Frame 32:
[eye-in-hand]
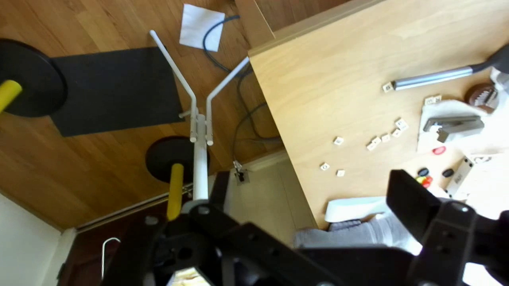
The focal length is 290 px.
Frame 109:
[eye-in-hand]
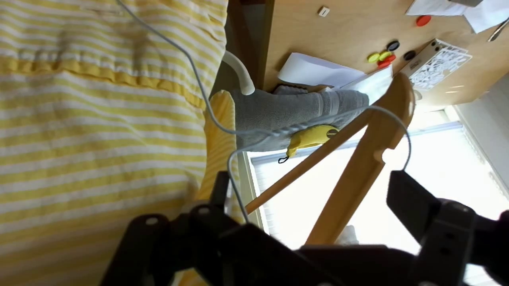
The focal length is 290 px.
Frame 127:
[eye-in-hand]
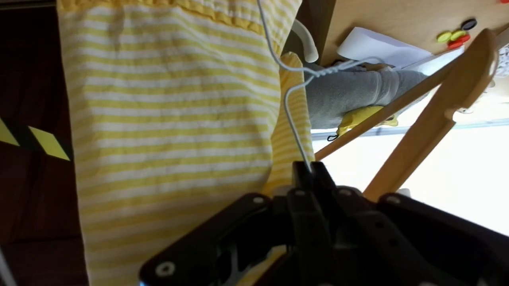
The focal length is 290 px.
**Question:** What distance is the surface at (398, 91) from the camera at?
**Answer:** The depth is 79 centimetres.

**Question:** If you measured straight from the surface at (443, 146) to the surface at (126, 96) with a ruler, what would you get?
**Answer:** Roughly 117 centimetres.

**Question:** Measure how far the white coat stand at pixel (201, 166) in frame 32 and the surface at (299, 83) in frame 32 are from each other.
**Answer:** The distance is about 39 centimetres.

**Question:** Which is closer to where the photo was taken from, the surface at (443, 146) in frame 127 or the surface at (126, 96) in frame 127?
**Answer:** The surface at (126, 96) in frame 127, I think.

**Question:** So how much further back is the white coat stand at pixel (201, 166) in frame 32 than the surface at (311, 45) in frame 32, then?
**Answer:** The gap is 28 centimetres.

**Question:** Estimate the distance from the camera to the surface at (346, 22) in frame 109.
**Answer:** Depth: 66 centimetres.

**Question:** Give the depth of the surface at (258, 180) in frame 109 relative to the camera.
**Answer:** The camera is 101 centimetres from the surface at (258, 180) in frame 109.

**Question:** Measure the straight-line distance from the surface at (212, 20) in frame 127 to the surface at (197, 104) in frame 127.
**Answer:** approx 5 centimetres

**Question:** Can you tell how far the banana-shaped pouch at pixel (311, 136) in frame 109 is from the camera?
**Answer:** It's roughly 85 centimetres from the lens.

